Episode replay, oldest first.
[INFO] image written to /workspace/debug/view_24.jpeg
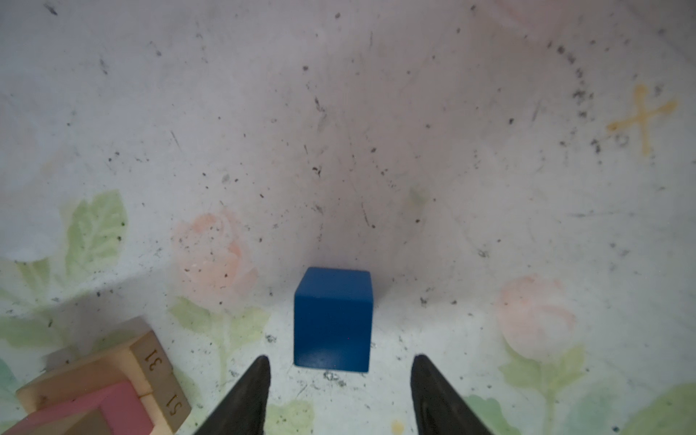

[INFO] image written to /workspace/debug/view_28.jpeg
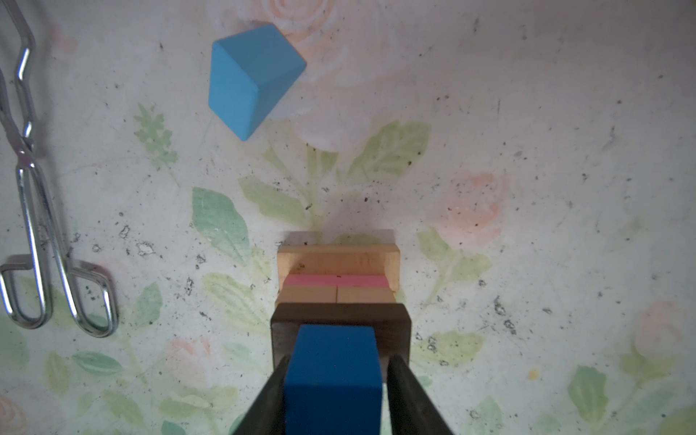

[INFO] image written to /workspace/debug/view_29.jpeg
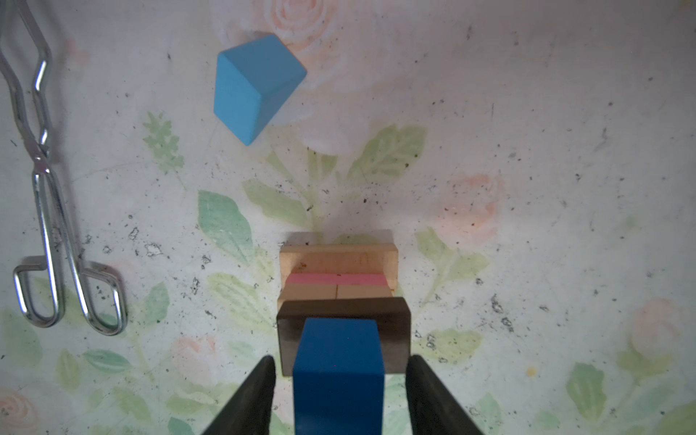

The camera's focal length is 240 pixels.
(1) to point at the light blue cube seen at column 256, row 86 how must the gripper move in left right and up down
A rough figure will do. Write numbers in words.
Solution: left four centimetres and up nine centimetres
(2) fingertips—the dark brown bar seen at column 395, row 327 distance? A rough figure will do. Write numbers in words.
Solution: three centimetres
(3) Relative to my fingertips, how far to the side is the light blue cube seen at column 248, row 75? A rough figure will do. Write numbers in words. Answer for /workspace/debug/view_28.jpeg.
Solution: left four centimetres
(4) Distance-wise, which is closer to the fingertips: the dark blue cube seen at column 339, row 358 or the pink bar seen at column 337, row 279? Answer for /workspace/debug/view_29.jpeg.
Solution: the dark blue cube
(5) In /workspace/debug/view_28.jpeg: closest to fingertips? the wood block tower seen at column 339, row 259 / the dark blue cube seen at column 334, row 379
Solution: the dark blue cube
